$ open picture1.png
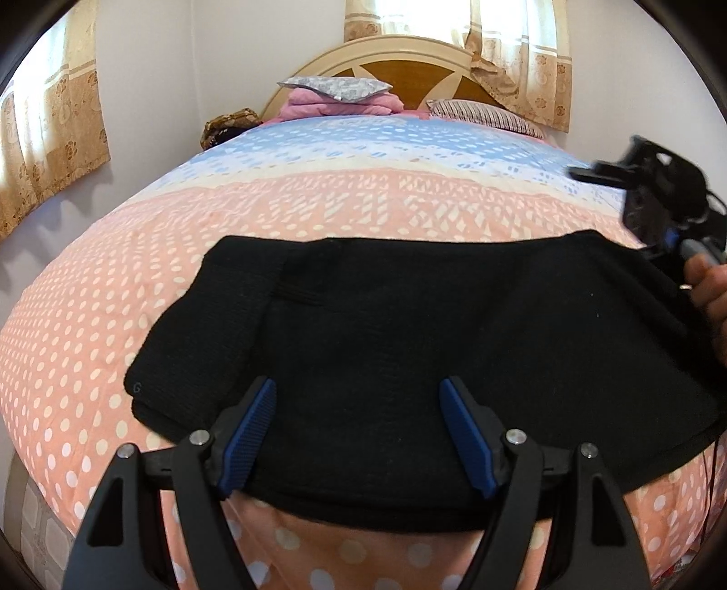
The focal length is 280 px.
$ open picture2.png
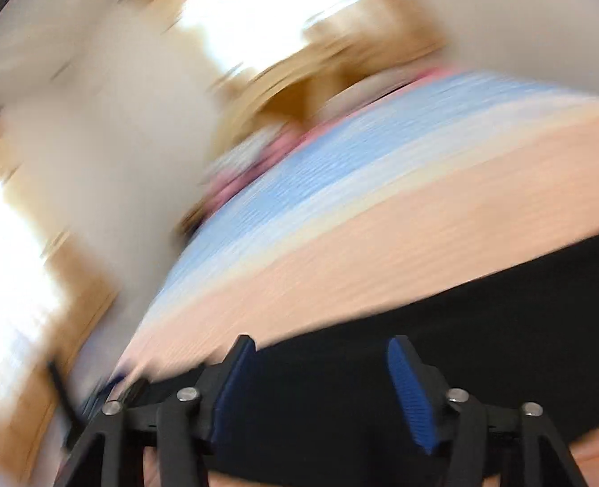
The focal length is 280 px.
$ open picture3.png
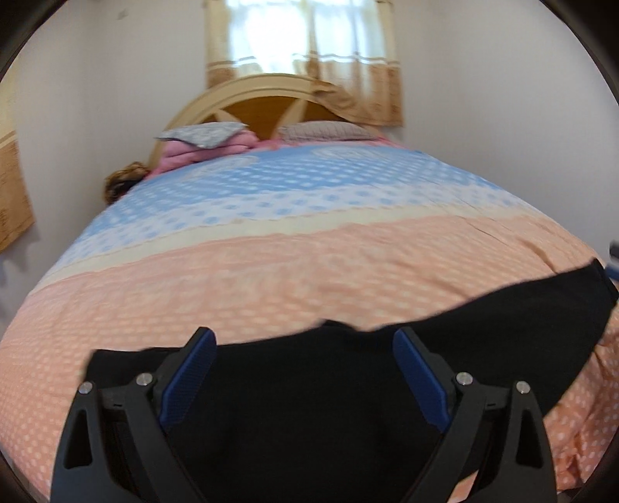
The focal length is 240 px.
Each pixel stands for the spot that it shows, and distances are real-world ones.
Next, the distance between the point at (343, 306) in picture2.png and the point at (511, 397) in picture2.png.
7.1 in
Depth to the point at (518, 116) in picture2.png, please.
12.8 in
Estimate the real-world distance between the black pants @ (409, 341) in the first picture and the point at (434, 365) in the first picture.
0.6 in
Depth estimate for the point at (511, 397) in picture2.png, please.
4.0 in
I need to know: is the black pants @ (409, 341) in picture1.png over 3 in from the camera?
Yes
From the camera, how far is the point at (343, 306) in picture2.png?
10.4 in
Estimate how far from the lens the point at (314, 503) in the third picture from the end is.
3.0 in
